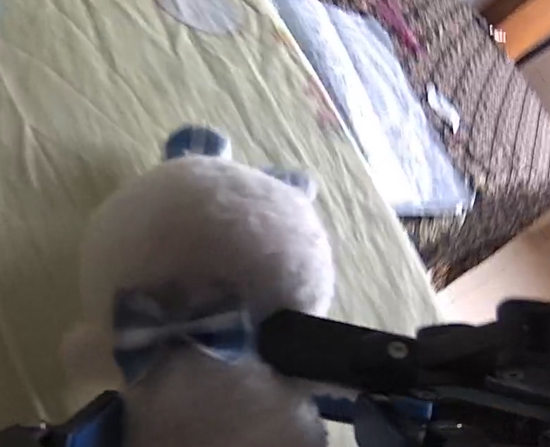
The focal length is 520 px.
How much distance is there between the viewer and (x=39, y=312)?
172 millimetres

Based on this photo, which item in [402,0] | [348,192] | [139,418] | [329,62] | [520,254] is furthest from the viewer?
[520,254]

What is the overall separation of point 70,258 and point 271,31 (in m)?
0.213

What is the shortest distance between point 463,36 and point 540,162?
0.282m

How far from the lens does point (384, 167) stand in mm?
517

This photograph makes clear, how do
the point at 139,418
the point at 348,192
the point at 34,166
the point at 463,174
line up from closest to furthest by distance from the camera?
the point at 139,418
the point at 34,166
the point at 348,192
the point at 463,174

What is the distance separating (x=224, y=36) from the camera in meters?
0.301

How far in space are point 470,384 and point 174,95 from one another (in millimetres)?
203

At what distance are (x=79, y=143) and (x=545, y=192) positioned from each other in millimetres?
852

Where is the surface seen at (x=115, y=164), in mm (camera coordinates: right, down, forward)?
(-69, -27, 219)

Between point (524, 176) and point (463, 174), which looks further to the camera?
point (524, 176)

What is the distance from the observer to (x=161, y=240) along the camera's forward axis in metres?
0.136

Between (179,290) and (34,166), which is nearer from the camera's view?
(179,290)

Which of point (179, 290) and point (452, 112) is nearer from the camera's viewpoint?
point (179, 290)

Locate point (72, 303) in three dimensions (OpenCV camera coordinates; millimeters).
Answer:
(-74, 29, 181)

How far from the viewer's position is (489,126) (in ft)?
2.542

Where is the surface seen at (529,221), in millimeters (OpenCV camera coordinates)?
(531, -12, 1000)

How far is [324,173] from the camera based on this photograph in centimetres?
28.8

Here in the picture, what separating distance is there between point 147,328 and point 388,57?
61.0 cm

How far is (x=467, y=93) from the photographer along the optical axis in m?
0.784

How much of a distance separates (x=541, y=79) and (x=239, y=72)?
2.310 meters

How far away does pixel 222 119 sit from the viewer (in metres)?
0.267

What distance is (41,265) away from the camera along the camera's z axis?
18.0 cm
